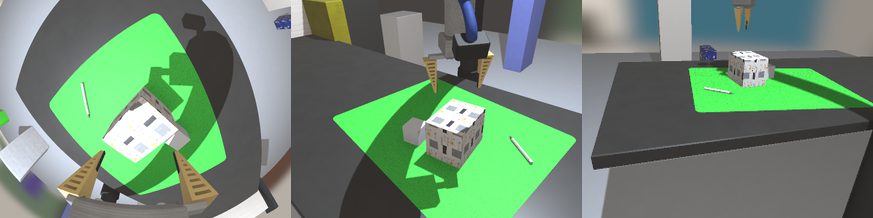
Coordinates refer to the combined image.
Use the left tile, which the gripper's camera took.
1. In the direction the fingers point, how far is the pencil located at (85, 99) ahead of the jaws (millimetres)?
157 millimetres.
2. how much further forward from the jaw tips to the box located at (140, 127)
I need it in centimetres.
7.3 centimetres.
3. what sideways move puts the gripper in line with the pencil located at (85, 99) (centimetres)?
Left by 14.3 centimetres.
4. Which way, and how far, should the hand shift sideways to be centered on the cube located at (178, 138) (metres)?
Right by 0.080 metres.
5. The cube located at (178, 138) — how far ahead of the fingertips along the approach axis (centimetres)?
11.8 centimetres.
